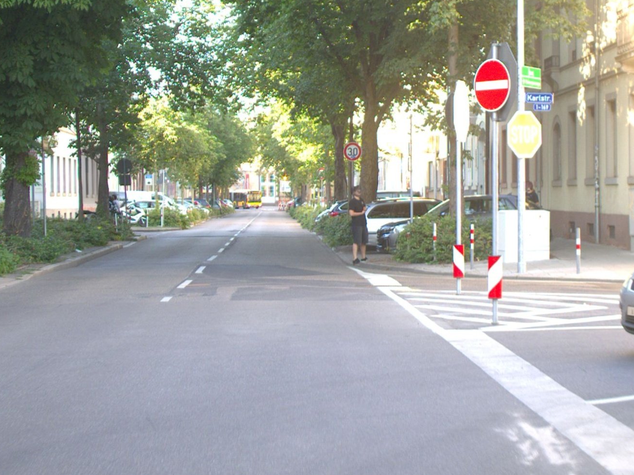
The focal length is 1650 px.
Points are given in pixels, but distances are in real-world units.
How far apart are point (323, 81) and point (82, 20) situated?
22.0m

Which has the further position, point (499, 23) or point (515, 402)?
point (499, 23)

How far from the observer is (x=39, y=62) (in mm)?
36715

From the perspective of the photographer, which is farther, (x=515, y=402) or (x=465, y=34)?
(x=465, y=34)

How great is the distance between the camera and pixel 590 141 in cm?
4682

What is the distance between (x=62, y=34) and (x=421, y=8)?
8377 millimetres

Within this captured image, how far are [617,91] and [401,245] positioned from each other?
7.88m

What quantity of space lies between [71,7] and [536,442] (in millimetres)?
28274

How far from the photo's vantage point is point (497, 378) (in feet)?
43.6

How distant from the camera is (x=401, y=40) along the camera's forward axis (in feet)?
136

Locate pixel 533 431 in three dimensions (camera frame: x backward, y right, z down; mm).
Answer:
(-10497, 1372, 1219)

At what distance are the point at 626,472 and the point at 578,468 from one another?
291 mm

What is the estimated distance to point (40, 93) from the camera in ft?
122

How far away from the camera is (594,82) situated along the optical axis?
4477cm

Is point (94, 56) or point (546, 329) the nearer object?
point (546, 329)

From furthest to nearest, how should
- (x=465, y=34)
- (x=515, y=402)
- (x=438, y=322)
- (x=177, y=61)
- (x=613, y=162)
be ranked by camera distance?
(x=177, y=61)
(x=613, y=162)
(x=465, y=34)
(x=438, y=322)
(x=515, y=402)

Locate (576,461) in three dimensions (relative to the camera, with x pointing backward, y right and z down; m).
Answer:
(-9.30, 1.45, 1.25)

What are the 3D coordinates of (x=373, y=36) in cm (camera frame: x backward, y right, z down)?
(-4635, 160, -561)

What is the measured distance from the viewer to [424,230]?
37.1 m

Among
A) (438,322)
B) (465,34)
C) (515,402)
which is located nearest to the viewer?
(515,402)

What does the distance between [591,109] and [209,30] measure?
19761 mm

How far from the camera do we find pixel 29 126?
3784 cm

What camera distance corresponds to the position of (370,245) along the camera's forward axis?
3941 cm
